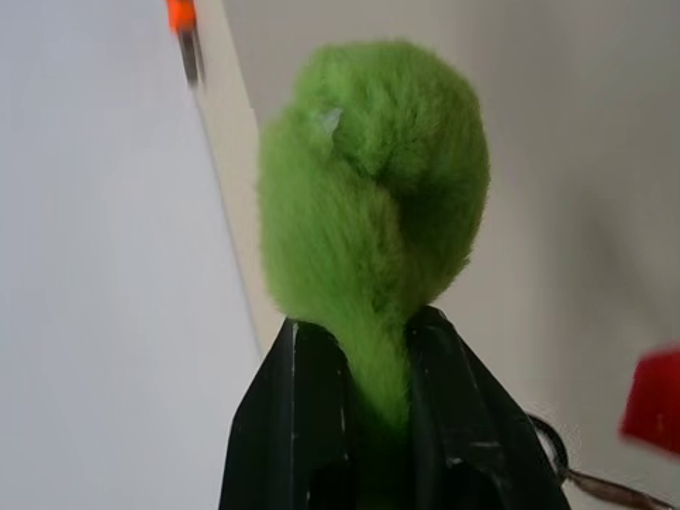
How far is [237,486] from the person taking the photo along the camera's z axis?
60mm

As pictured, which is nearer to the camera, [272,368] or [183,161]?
[272,368]

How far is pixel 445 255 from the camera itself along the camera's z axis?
8.2 centimetres

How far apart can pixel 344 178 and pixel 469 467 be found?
0.038m

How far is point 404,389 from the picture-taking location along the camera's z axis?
0.071 meters

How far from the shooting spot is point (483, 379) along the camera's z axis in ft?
0.235

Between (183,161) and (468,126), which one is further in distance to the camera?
(183,161)

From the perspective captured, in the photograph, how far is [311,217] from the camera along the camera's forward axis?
7.4 cm

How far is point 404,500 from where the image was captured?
0.232ft

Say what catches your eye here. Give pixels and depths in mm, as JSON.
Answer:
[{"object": "fuzzy green pull tag", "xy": [373, 210], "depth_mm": 73}]

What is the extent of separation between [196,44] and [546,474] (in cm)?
55.8

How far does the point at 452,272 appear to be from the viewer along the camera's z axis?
84 mm

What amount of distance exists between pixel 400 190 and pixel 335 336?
0.022 metres

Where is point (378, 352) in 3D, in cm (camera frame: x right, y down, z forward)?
(0.5, 1.3, 7.2)

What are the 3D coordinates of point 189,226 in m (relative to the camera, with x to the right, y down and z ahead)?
(-0.160, -0.031, 0.584)

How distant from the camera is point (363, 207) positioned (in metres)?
0.073

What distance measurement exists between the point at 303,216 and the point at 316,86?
18 millimetres
